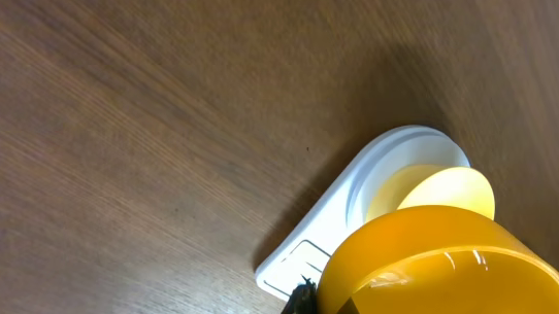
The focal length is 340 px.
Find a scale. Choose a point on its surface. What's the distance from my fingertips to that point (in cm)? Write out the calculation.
Where the fingertips would meet: at (323, 303), depth ≈ 9.5 cm
Scale: at (413, 144), depth ≈ 29.4 cm
Ahead = object depth - fingertip depth = 29.4 - 9.5 = 19.9 cm
Right of the fingertips ≈ 7.6 cm
Down from the fingertips ≈ -6.9 cm
Distance = √(ahead² + right² + down²) = √(19.9² + 7.6² + (-6.9)²) = 22.4 cm
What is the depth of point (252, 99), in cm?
25.6
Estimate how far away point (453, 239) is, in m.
0.083
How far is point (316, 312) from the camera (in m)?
0.077
